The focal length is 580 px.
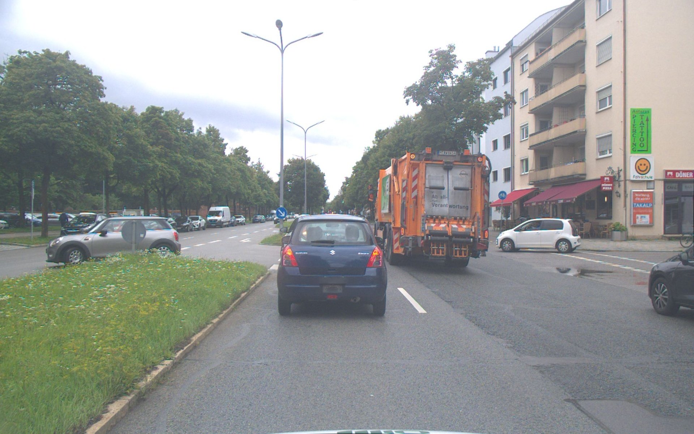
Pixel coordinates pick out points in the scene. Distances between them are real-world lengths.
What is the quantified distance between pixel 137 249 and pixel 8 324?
1102 centimetres

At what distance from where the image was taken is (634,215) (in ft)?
106

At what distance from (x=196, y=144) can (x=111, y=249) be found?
152 feet

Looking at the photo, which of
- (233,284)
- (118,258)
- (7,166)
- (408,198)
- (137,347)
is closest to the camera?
(137,347)

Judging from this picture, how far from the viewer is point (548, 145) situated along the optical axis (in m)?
44.3

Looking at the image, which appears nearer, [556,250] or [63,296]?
[63,296]

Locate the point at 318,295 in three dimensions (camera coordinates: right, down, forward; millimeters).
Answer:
(-501, 1144, 8541)

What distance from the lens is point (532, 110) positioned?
46.3 m

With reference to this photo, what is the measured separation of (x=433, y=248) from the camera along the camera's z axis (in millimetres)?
16018

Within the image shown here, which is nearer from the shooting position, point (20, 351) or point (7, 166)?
point (20, 351)

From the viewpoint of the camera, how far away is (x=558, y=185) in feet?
136

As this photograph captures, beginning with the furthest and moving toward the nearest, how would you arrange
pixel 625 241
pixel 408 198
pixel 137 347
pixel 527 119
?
1. pixel 527 119
2. pixel 625 241
3. pixel 408 198
4. pixel 137 347

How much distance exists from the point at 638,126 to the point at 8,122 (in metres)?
36.8

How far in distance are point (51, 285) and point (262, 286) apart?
4003 mm

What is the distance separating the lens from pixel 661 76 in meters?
32.6

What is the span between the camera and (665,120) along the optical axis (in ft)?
107

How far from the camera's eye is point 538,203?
39.8 m

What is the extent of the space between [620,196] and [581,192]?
208cm

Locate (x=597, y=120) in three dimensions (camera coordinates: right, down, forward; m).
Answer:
(15.19, -5.46, 36.16)

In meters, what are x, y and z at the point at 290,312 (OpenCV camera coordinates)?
(-0.93, 1.40, 8.64)

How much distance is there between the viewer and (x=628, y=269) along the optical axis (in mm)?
17705

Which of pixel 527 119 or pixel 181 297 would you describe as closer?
pixel 181 297

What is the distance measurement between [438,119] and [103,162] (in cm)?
2113
